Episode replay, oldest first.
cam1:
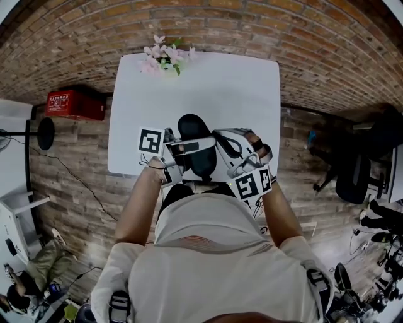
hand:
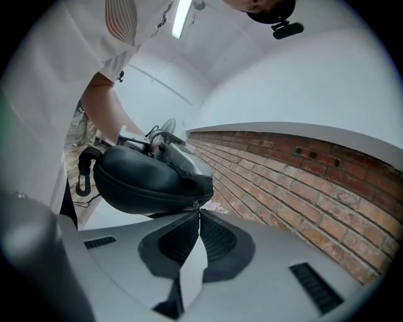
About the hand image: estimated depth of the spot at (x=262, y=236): 0.05m
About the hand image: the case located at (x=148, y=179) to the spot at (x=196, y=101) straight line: 2.83m
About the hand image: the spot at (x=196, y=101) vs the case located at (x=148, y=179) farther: The spot at (x=196, y=101)
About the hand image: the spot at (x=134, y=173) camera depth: 0.06m
